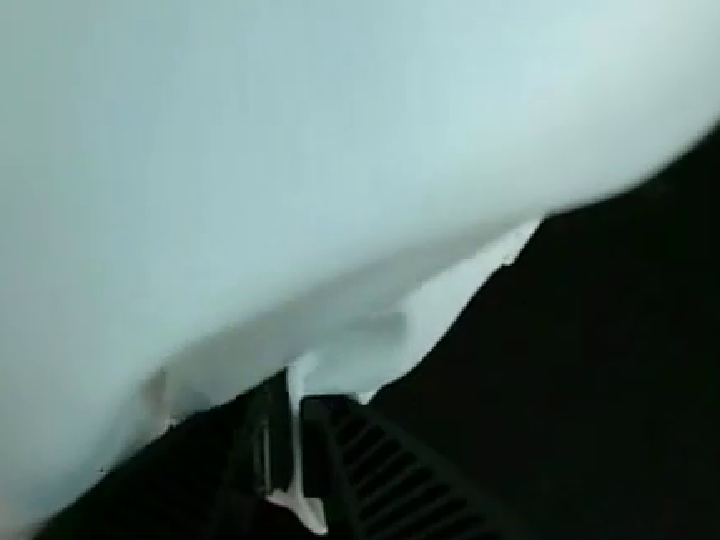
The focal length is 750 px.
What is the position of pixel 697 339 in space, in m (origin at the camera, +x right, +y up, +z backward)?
(0.063, -0.013, -0.139)

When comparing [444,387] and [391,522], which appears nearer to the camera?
[391,522]

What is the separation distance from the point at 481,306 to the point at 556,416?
26 mm

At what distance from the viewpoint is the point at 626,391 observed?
14.3cm

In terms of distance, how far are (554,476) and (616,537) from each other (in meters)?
0.017

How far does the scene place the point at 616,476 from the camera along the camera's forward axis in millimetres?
146

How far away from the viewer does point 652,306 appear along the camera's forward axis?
140mm

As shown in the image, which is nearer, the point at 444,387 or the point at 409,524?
the point at 409,524

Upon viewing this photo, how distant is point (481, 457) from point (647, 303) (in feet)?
0.145

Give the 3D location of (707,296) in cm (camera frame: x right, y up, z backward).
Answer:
(6.4, -0.5, -13.8)

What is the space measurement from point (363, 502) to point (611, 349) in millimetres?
60

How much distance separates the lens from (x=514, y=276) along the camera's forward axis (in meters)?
0.144

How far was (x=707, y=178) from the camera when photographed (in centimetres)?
13.4

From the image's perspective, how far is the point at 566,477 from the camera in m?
0.148

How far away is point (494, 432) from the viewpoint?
14.8cm

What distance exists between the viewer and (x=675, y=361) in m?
0.141
